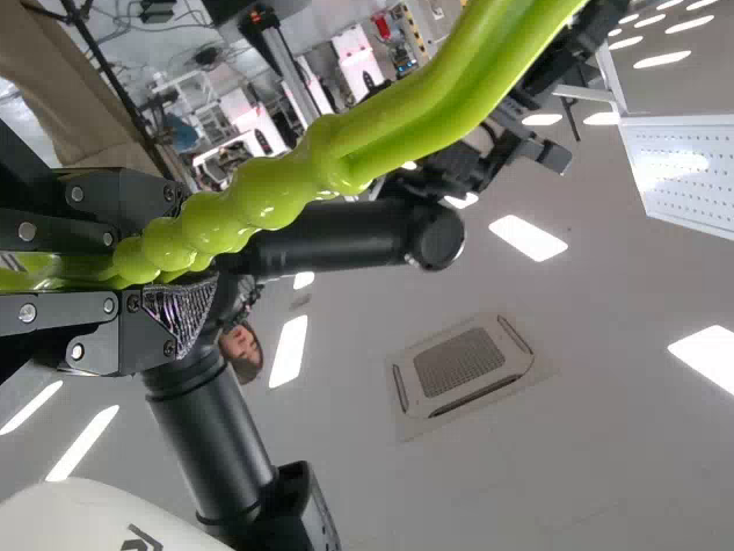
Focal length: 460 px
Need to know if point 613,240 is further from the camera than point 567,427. Yes.
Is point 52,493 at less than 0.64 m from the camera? Yes.
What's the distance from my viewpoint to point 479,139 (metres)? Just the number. 0.50
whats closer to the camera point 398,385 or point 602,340 point 602,340
